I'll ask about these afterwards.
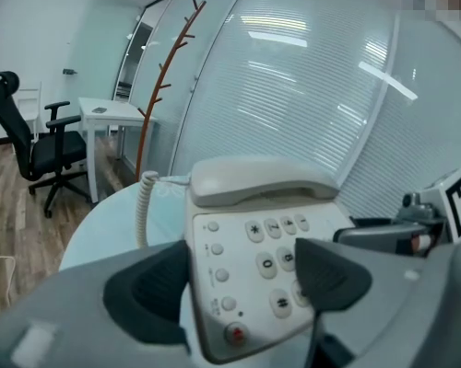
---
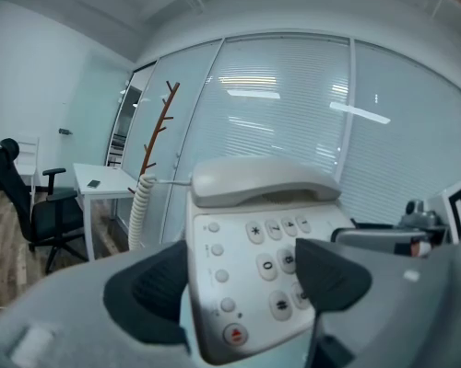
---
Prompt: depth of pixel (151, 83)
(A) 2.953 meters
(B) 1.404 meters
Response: B

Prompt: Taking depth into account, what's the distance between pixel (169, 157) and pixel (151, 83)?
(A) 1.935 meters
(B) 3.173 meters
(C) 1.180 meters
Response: C

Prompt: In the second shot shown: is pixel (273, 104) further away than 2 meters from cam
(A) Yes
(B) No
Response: B

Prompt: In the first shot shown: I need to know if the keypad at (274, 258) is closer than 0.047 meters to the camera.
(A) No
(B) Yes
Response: A

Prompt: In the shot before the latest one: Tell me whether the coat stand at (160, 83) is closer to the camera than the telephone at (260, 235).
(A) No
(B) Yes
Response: A

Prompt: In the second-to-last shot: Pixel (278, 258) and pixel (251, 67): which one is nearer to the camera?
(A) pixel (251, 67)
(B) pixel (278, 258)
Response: B

